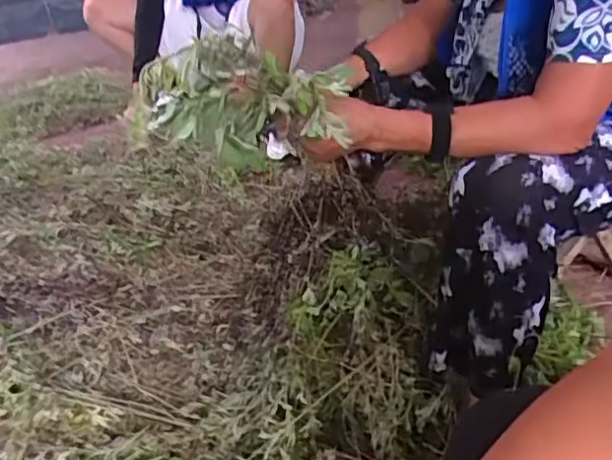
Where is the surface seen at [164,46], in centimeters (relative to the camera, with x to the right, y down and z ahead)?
(-41.3, -53.2, 183.2)

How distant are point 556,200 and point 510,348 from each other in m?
0.178

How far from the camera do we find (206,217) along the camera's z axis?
4.860 ft

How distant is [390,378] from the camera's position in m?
0.858

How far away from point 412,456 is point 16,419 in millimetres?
566

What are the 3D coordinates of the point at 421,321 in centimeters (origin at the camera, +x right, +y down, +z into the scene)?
(16.6, 13.1, 90.6)

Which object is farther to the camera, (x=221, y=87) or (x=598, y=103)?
(x=598, y=103)

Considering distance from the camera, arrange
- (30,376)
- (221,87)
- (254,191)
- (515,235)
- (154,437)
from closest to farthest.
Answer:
1. (221,87)
2. (515,235)
3. (154,437)
4. (30,376)
5. (254,191)

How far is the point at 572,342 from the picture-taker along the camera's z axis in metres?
0.928

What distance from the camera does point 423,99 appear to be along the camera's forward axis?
108.1 centimetres

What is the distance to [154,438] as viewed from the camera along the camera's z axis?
34.34 inches

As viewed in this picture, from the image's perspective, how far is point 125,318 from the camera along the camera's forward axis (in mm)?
1100

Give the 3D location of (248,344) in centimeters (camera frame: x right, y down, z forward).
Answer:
(-9.5, 19.0, 105.0)

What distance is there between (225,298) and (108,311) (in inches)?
8.29

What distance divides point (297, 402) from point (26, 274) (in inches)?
25.35

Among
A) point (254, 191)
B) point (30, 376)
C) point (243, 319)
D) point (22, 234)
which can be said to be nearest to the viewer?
point (30, 376)

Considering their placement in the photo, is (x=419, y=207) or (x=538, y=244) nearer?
(x=538, y=244)

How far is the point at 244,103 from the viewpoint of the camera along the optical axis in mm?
666

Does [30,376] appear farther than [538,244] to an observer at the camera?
Yes

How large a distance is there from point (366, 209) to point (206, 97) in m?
0.517

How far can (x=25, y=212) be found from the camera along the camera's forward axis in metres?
1.431

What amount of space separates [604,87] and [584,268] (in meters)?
0.529

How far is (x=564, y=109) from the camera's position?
697mm
